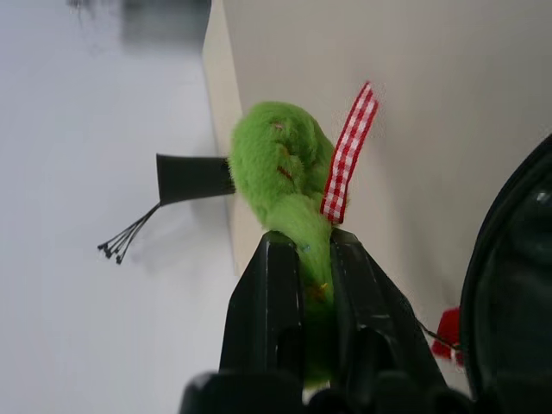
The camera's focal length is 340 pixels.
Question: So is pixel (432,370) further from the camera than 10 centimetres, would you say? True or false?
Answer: false

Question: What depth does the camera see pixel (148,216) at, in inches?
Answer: 22.4 inches

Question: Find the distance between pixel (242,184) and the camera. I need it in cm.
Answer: 9.8 centimetres

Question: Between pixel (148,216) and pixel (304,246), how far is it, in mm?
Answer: 535 millimetres

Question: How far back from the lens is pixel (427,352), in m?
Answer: 0.063 metres

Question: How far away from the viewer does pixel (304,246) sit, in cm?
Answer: 8.0 centimetres

